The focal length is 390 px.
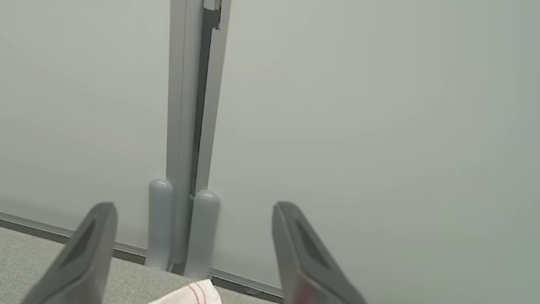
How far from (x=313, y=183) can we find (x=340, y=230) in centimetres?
8.5

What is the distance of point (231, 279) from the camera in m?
0.64

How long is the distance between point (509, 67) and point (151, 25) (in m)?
0.39

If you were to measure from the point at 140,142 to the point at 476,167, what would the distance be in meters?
0.42

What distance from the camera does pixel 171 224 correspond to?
23.54 inches

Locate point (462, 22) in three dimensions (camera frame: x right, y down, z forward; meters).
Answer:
(0.185, -0.127, 0.433)

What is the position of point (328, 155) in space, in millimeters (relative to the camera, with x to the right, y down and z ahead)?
(72, 5, 519)

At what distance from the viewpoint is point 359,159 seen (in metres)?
0.52

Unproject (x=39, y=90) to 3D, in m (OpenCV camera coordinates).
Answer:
(-0.335, -0.092, 0.518)

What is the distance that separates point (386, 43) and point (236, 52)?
0.532 ft

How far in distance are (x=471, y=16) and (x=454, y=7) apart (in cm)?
1.8

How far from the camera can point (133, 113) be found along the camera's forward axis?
0.52 m

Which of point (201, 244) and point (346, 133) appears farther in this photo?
point (201, 244)

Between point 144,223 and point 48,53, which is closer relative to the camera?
point 48,53

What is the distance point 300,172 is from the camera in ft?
1.76

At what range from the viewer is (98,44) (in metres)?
0.48

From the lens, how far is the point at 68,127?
0.54 metres

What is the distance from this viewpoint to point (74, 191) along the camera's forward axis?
602 millimetres

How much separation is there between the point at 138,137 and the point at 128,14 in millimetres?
169

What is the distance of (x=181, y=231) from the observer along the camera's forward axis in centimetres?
61.4

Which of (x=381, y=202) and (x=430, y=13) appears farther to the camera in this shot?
(x=381, y=202)
